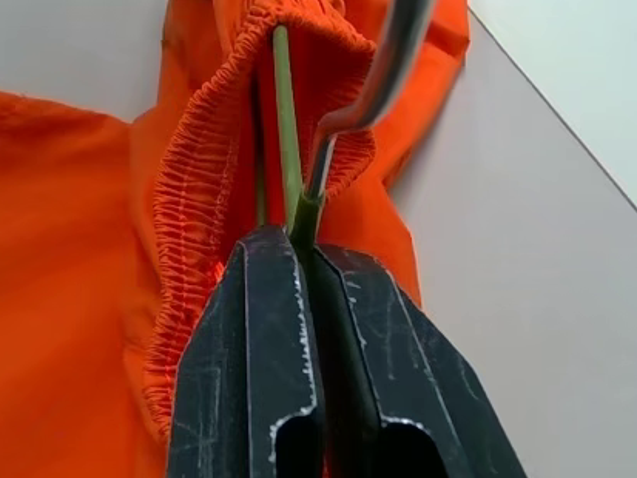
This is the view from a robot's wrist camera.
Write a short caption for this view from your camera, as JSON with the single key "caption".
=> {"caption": "Dark gripper jaws working with a bent metal rod and a thin green strand beside gathered cloth on a pale surface"}
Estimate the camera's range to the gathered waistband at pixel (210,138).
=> 13.3 cm
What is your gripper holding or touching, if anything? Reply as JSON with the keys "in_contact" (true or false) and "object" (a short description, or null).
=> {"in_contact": true, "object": "a thin green cord-like or stick-like piece at the jaw tips, with a bent metal rod at its end"}
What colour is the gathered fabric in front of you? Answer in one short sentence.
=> The gathered fabric is bright orange.
